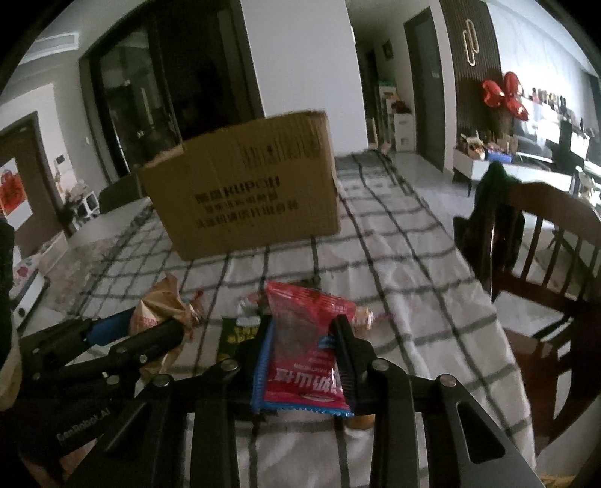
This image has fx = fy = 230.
**how far is the spot at pixel (421,190) from the spot at pixel (126,220) in real life
I need it in mm. Just the number.**
2214

**Can you see whether the spot at pixel (126,220) or the spot at pixel (257,445) is farther from the camera?**
spot at pixel (126,220)

**Is the spot at pixel (288,147) out past 510 mm from the camera? Return a boolean.**
False

